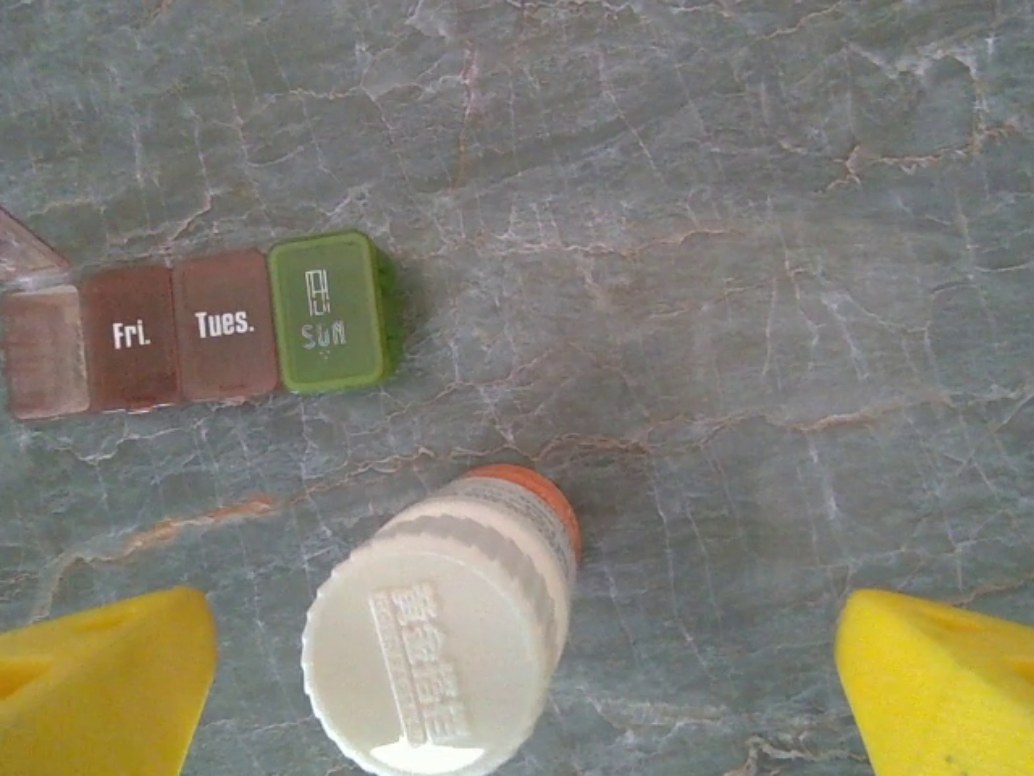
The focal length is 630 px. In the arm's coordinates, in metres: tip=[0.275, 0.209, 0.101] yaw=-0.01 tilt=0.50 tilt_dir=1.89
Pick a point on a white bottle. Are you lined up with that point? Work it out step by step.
White bottle: at (445, 639)
Going straight down, the gripper lands at: (534, 603)
Offset right in the image: about -0.013 m
Offset up in the image: about -0.005 m
Image right, in the arm's axes = (cos(yaw), sin(yaw)) = (cos(-0.01), sin(-0.01)) = (1.000, -0.010)
Image up, in the arm's axes = (-sin(yaw), cos(yaw)) = (0.010, 1.000)
Move = offset right * image right + offset up * image up = -0.013 * (1.000, -0.010) + (-0.005) * (0.010, 1.000) = (-0.013, -0.005) m
Goal = tip + move = (0.275, 0.209) + (-0.013, -0.005) = (0.262, 0.204) m
Length of the move = sqrt((-0.013)^2 + (-0.005)^2) = 0.014 m
Lined up (within 0.02 m)? 0.014 < 0.02, so yes
